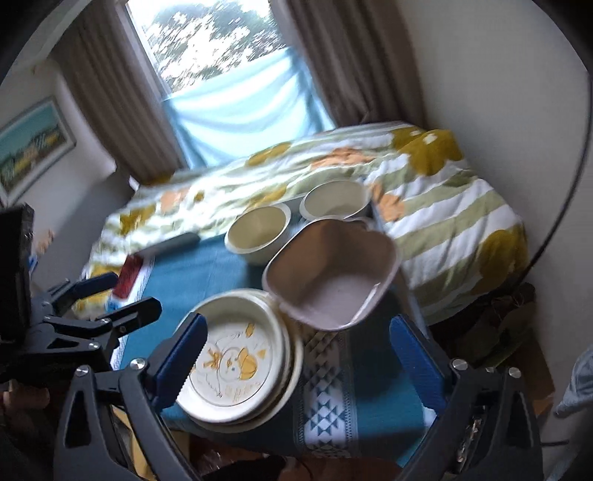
* **lens-to-pixel x=110, y=287 distance:** 0.18 m
* **pixel x=419, y=118 depth from viewpoint:** 1.04 m
* **closest to lens, pixel x=366, y=248 or pixel x=320, y=445:** pixel x=320, y=445
* **pixel x=399, y=112 depth from viewpoint:** 1.10 m
* **pixel x=121, y=178 camera distance:** 1.28 m
* **pixel x=372, y=93 depth (from camera):** 1.02 m
* **d(pixel x=366, y=248, pixel x=121, y=178):** 1.82 m
